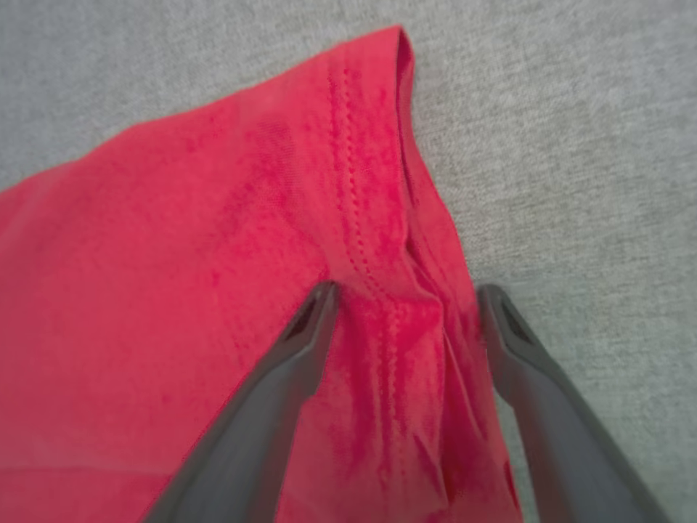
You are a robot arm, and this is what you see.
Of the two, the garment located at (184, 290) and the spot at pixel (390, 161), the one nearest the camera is the spot at pixel (390, 161).
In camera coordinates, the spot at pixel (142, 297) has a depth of 0.13 meters.
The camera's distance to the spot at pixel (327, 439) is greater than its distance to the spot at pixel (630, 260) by 0.03 meters.
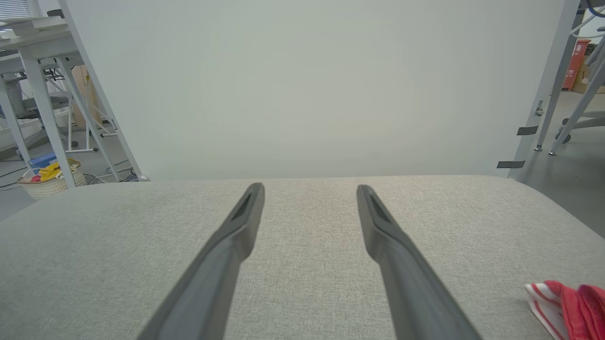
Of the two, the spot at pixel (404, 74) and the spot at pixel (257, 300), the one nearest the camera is the spot at pixel (257, 300).
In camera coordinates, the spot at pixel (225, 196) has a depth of 0.43 meters.
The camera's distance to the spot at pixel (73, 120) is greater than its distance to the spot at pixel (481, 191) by 1.92 meters.
